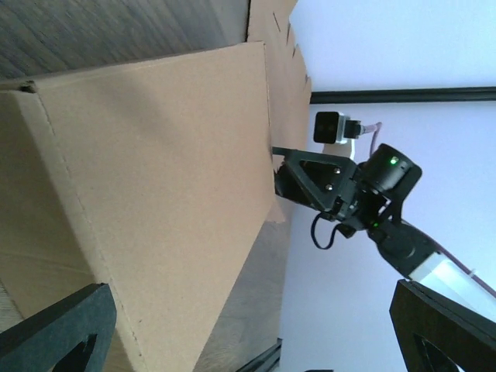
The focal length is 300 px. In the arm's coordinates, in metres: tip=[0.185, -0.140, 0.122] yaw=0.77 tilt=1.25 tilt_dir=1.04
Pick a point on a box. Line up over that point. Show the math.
Box: at (136, 182)
Going straight down, the gripper lands at: (102, 272)
Error right in the picture ≈ 0.022 m
Error up in the picture ≈ 0.031 m
Picture right, in the arm's axes = (cos(yaw), sin(yaw)) = (cos(0.77), sin(0.77)) = (0.718, 0.696)
Picture up, in the arm's axes = (-sin(yaw), cos(yaw)) = (-0.696, 0.718)
Move = error right · picture right + error up · picture up = 0.022 · (0.718, 0.696) + 0.031 · (-0.696, 0.718) = (-0.006, 0.038) m
New position = tip + move = (0.185, -0.140) + (-0.006, 0.038) = (0.179, -0.102) m
Length of the move = √((-0.006)² + 0.038²) = 0.038 m
Already lined up (within 0.02 m)? 0.038 ≥ 0.02, so no
